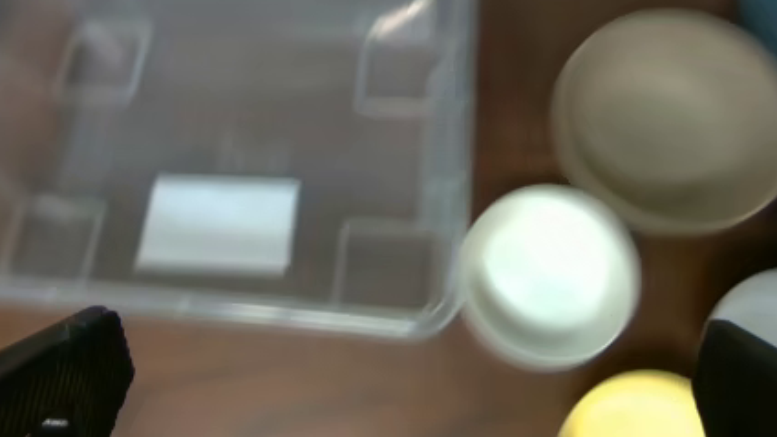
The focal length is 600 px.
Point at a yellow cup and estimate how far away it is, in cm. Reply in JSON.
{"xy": [633, 430], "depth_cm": 40.7}
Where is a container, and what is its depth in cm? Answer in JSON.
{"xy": [191, 141], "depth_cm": 51.2}
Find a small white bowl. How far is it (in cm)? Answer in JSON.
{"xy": [547, 249], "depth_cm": 45.3}
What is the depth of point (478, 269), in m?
0.450
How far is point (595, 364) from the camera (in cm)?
42.7
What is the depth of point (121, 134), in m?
0.520
